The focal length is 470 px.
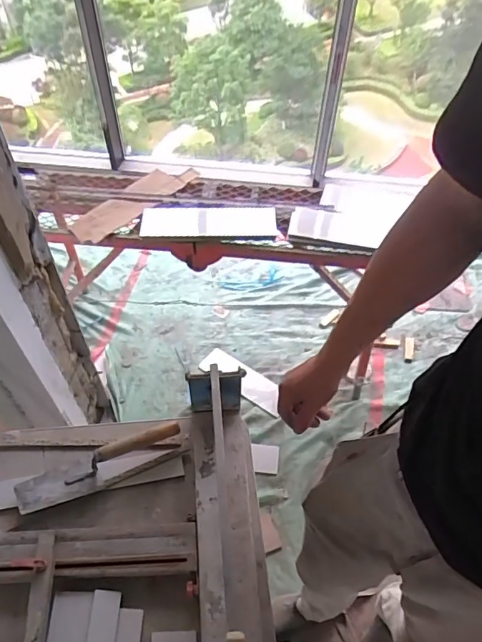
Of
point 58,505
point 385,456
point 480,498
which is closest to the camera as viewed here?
point 480,498

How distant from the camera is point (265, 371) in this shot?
1.938 meters

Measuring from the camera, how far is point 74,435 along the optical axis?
0.905 meters

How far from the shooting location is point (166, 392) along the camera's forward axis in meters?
1.875

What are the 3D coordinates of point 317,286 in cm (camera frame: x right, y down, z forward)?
(33.5, -9.6, 230.5)

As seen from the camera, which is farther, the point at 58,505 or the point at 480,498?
the point at 58,505

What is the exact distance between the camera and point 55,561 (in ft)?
2.311

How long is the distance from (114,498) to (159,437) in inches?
5.76

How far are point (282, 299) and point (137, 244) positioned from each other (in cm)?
90.7

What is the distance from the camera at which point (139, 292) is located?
2.250 metres

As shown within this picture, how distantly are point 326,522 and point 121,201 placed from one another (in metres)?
1.262

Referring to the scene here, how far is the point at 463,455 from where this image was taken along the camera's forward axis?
453 mm

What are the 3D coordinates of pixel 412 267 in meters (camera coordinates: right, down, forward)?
(0.199, -0.046, 0.610)

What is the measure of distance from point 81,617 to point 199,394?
454mm

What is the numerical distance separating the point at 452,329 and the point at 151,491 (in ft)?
5.558

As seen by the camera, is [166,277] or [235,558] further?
[166,277]

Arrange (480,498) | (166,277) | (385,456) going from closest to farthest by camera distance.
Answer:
(480,498), (385,456), (166,277)

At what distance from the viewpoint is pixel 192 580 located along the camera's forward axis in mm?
711

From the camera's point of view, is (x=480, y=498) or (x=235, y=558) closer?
(x=480, y=498)

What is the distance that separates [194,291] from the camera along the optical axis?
89.03 inches

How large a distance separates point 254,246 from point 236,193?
0.864 feet

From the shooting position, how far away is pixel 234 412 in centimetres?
92.0

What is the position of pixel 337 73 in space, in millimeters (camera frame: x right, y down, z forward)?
(412, -1038, 2545)
